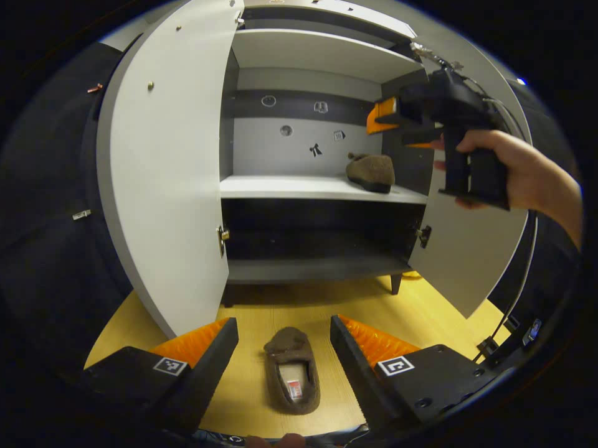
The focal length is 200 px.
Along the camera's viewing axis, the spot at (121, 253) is 4.1 in out.
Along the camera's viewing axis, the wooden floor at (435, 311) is 16.7 in out.
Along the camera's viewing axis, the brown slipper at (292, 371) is 10.3 in out.
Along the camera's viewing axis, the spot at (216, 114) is 10.4 in out.
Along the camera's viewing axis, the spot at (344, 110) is 21.5 in out.
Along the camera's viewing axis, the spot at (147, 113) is 3.7 in out.
